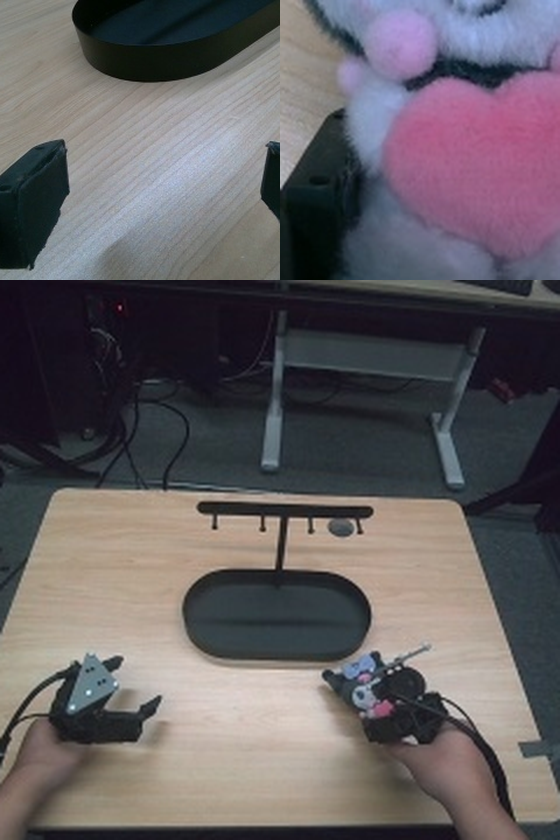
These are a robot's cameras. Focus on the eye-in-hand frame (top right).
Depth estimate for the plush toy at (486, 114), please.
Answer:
5.6 cm.
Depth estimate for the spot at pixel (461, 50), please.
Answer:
6.0 cm.
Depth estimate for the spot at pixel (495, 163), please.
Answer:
5.6 cm.
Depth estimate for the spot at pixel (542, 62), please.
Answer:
6.0 cm.
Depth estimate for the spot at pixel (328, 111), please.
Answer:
12.9 cm.
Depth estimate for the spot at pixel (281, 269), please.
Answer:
6.1 cm.
